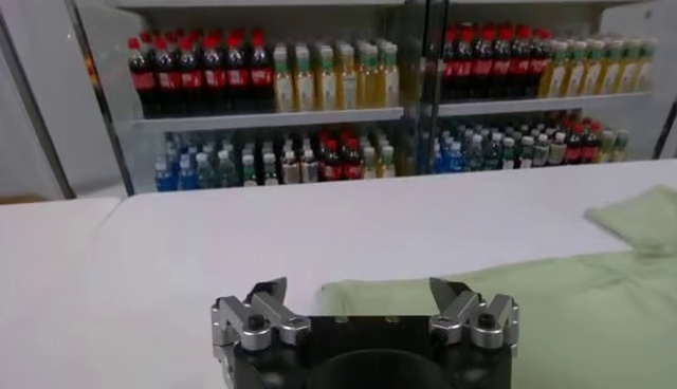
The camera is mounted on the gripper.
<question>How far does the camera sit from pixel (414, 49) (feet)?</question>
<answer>It's about 3.6 ft away.</answer>
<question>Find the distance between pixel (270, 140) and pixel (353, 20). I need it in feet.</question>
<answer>Just about 1.9 ft.</answer>
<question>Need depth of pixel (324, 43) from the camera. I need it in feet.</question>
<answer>Somewhere near 4.0 ft.</answer>
